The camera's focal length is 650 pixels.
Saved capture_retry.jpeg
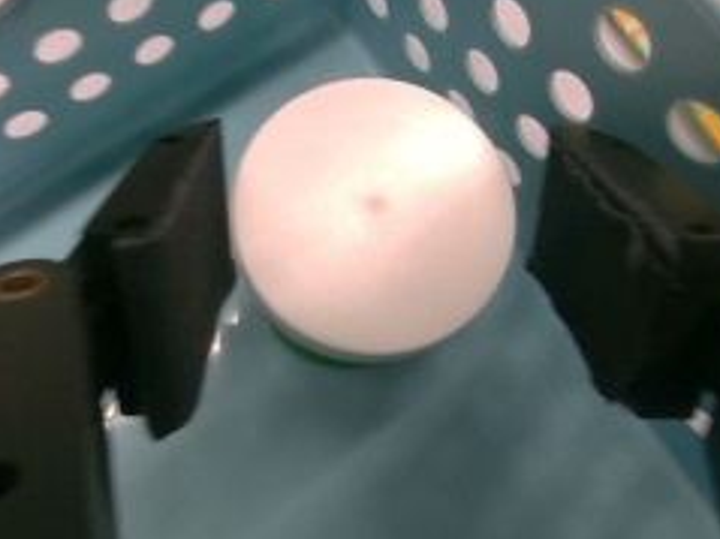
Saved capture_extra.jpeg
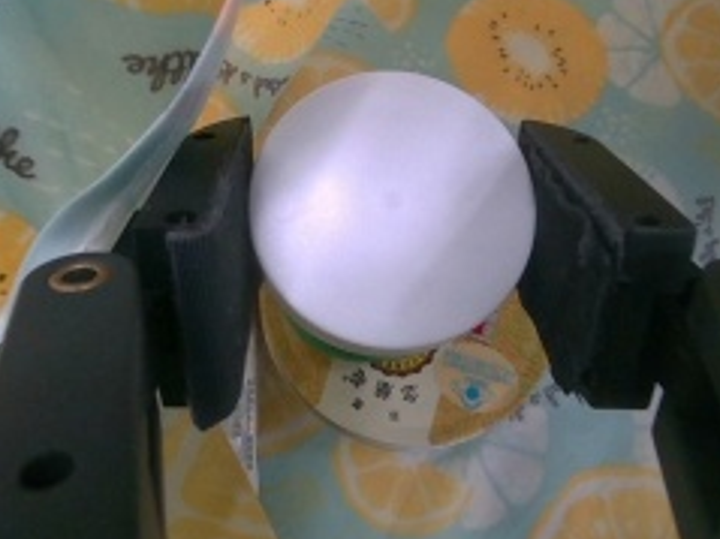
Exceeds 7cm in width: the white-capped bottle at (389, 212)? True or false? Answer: False
